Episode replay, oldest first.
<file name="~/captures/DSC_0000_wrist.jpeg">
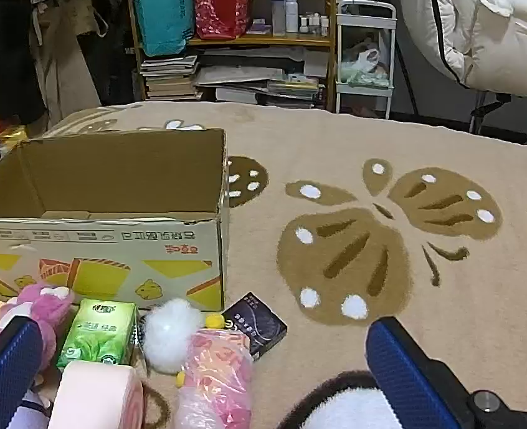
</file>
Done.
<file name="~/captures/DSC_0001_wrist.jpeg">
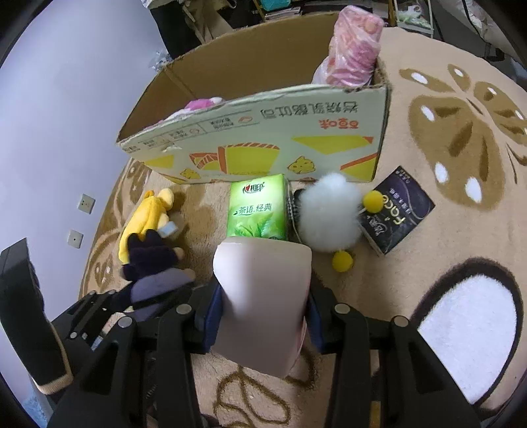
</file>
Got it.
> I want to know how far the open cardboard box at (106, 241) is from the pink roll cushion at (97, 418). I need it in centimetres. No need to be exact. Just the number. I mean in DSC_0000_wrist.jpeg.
14
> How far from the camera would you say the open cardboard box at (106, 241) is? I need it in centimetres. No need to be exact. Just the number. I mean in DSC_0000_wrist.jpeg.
28
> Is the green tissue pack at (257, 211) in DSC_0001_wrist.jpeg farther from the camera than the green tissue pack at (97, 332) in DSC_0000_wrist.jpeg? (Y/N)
N
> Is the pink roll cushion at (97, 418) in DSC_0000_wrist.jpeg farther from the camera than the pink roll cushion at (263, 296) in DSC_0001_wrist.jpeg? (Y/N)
Y
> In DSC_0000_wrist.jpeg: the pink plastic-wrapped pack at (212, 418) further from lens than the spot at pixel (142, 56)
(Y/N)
N
